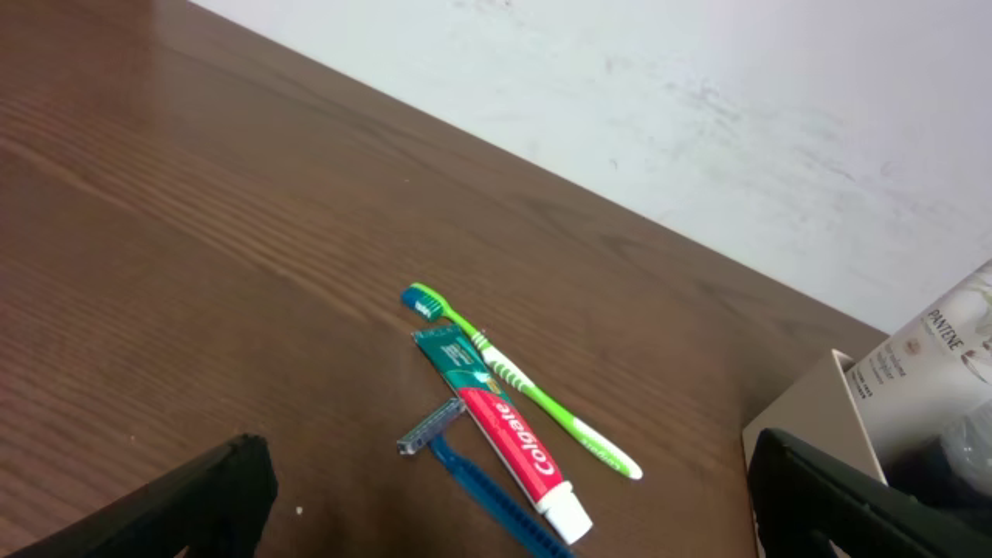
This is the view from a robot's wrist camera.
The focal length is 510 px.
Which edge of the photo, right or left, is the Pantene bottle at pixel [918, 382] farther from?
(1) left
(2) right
(1)

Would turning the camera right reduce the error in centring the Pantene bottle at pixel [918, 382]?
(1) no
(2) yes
(2)

